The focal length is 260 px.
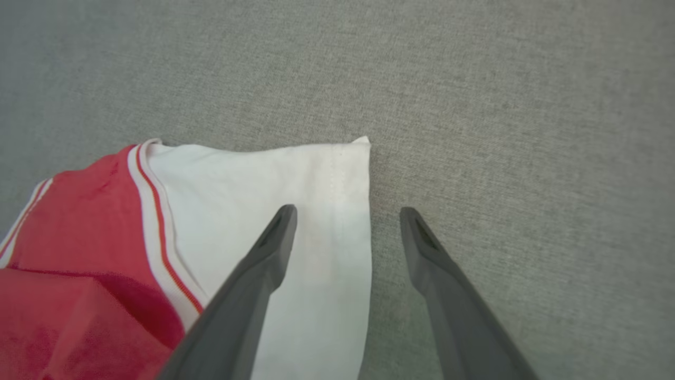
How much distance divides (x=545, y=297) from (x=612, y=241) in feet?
0.122

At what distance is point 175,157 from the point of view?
5.41 inches

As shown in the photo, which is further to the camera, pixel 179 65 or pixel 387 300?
pixel 179 65

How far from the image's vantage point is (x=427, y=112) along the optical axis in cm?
12.9

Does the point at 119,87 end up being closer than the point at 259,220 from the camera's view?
No

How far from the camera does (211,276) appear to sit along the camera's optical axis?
0.122m

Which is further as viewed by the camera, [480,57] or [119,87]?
[119,87]

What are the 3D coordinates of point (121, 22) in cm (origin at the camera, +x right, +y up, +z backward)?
(-16.2, 12.5, -18.5)

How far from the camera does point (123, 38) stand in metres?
0.180

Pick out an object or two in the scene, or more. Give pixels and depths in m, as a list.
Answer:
- white sleeve (296,184): 0.121 m

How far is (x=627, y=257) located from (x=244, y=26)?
23.1 cm

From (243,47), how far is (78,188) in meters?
0.129

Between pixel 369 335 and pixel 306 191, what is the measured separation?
0.230 ft

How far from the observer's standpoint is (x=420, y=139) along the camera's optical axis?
0.414 feet

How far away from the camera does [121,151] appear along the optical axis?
0.484 feet

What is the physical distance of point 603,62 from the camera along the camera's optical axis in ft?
0.396

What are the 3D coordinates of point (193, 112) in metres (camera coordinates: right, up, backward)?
(-0.086, 0.046, -0.153)

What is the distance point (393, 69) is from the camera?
0.450ft
